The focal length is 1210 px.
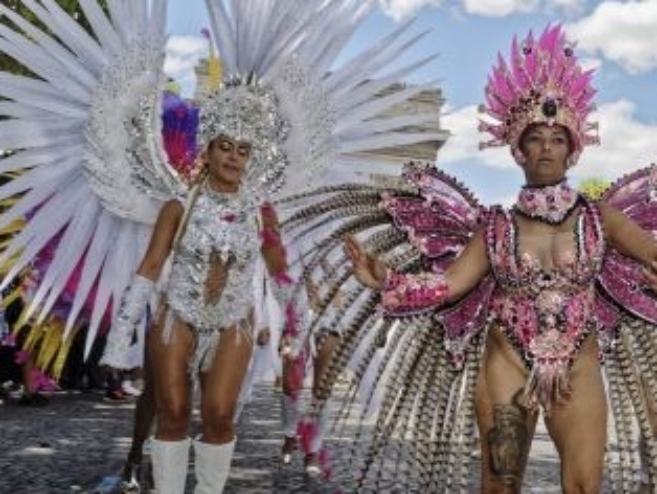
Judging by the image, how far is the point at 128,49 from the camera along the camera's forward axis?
6191mm

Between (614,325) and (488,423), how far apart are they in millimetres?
630

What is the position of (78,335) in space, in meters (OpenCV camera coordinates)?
(-3.07, 1.10, 15.12)

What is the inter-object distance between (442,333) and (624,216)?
2.72ft

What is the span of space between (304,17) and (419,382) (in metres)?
2.20

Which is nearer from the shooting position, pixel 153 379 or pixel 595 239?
pixel 595 239

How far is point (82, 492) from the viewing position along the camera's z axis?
7.42 m

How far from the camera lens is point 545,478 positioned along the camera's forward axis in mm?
8841

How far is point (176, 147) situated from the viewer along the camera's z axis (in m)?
6.27

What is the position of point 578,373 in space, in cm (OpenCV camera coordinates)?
(86, 43, 409)

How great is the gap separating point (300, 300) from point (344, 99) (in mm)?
1164

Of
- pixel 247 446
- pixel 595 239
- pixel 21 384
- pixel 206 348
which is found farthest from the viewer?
pixel 21 384

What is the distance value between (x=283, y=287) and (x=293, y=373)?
4.33 ft

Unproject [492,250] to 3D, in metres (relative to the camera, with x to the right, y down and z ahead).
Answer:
(0.59, 0.01, 4.26)

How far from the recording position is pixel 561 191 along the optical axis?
14.0 feet

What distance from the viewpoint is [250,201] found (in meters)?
5.79

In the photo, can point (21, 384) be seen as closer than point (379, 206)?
No

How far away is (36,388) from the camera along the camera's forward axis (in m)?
14.5

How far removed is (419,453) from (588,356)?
2.37 ft

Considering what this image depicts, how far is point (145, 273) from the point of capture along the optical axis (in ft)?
18.6

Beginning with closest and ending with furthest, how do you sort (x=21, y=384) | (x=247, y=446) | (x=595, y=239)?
(x=595, y=239) < (x=247, y=446) < (x=21, y=384)

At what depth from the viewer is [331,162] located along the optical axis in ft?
20.1
